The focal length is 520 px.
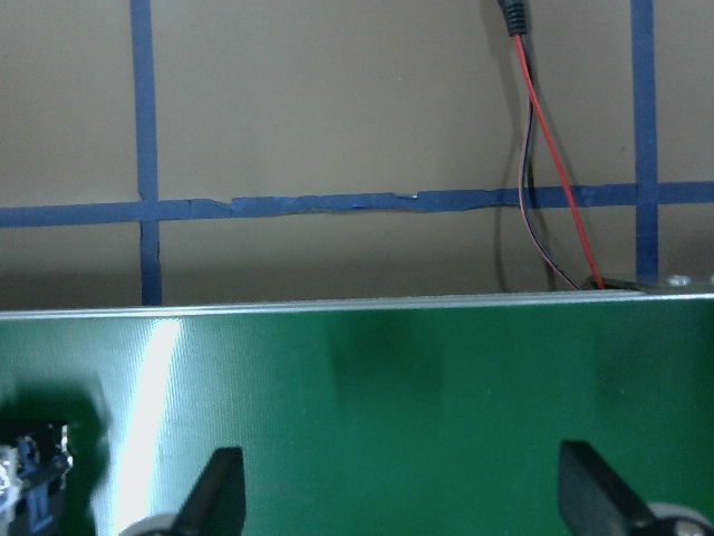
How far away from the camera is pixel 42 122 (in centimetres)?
25.6

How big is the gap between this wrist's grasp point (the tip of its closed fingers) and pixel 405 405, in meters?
0.03

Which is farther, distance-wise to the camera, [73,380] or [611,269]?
[611,269]

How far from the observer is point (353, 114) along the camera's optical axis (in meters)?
0.25

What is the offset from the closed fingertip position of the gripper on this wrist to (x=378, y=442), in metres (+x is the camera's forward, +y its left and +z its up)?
(0.024, 0.005, -0.004)

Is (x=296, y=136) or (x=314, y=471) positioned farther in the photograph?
(x=296, y=136)

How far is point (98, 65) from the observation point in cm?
25.3

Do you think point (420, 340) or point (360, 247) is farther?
point (360, 247)

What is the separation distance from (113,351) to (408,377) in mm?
107

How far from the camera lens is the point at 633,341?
17.7cm

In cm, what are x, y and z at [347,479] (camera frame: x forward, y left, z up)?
(18.5, 0.4, -7.5)

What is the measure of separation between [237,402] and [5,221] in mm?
169

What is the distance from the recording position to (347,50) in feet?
0.81

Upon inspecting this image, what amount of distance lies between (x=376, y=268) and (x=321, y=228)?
0.107ft

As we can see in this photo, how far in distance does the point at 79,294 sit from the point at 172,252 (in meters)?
0.05

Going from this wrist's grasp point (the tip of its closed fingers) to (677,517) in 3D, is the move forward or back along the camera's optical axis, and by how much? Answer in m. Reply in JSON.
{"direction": "back", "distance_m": 0.056}

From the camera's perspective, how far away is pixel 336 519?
0.607 ft

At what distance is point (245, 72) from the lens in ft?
0.82

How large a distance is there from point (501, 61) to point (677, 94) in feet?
0.27

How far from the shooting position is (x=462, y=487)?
0.18m

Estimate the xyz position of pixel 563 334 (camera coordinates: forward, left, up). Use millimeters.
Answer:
(178, -70, -23)

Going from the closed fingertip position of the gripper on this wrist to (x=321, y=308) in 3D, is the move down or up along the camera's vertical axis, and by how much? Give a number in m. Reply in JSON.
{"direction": "up", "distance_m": 0.043}

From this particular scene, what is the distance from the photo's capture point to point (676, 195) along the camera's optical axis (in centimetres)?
24.0

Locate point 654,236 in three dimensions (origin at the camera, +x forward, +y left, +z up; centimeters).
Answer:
(24.1, -13.7, 1.5)
